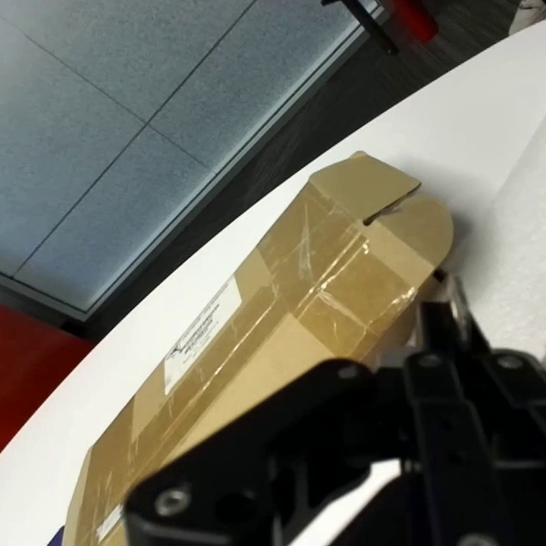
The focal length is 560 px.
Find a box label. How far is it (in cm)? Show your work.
Location: (205, 327)
Opposite edges: (164, 377), (237, 287)
Apparent size = √((237 − 164)² + (377 − 287)²) = 116 px
True size ≈ 7.7 cm
Distance = focal length × true size / apparent size = 560 × 7.7 / 116 = 37.2 cm
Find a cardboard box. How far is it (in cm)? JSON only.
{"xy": [313, 304], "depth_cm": 26.8}
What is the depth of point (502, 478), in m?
0.093
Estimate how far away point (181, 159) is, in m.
2.585
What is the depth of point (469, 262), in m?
0.290
